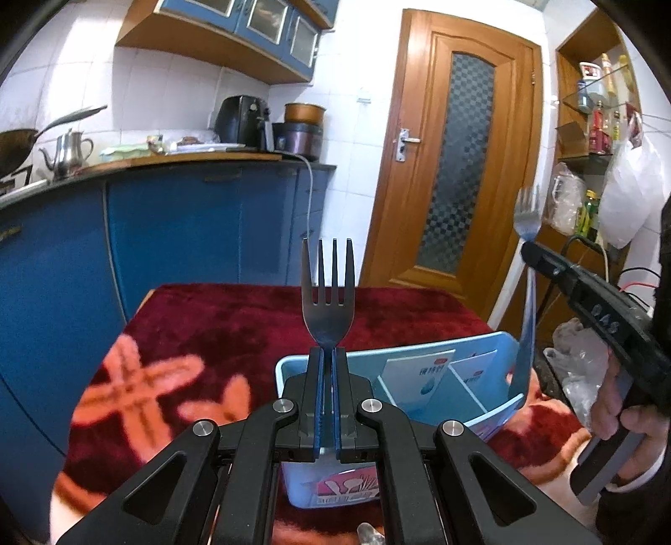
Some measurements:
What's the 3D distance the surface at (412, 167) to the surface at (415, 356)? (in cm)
124.7

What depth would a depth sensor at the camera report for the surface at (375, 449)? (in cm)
6.0

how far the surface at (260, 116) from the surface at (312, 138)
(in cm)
33.8

